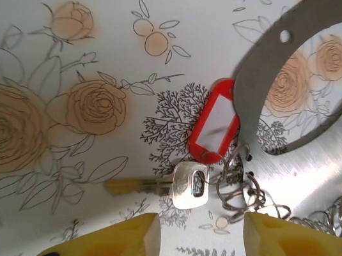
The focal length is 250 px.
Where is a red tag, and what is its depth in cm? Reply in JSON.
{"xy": [214, 121], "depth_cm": 13.6}
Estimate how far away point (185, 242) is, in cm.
13.3
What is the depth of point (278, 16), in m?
0.148
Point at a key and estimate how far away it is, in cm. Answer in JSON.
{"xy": [188, 184], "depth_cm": 13.2}
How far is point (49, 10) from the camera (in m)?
0.110
